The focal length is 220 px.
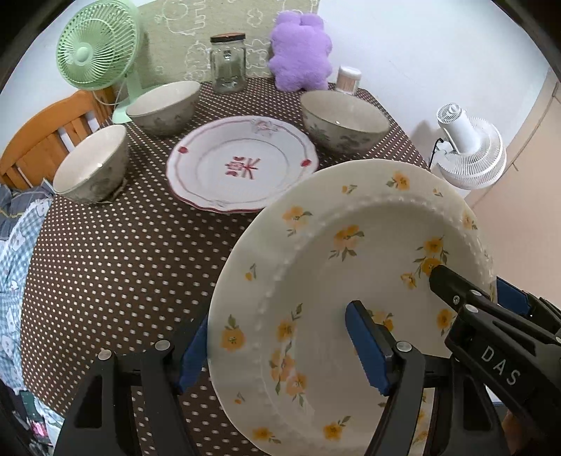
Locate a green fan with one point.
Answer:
[98,53]

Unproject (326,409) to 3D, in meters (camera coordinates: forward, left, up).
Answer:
(0.100, -0.027, -0.100)

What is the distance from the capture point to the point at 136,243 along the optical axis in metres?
0.193

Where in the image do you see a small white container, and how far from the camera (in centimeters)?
[349,79], 36.4 centimeters

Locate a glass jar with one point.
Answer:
[228, 63]

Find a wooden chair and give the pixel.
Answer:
(46,140)

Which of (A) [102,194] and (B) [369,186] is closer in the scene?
(B) [369,186]

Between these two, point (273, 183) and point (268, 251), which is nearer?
point (268, 251)

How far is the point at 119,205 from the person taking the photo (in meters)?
0.218

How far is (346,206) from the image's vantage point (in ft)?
0.342

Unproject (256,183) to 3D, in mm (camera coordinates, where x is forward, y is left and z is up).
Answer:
(234, 29, 67)

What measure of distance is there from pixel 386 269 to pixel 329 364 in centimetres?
6.7

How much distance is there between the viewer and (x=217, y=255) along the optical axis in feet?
0.643

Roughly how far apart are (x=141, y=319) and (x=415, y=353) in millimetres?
207

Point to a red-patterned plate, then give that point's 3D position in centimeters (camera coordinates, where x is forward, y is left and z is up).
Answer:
[242,168], at (24.3, 4.8, 8.9)

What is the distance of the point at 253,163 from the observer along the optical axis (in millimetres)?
248

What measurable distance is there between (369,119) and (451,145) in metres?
0.449

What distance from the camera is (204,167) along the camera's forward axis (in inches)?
9.39

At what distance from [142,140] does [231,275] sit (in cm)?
34.1

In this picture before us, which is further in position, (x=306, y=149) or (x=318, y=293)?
(x=306, y=149)

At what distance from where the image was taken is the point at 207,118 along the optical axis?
31.3 centimetres

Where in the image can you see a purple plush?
(302, 56)

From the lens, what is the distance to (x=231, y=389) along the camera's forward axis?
0.082 meters
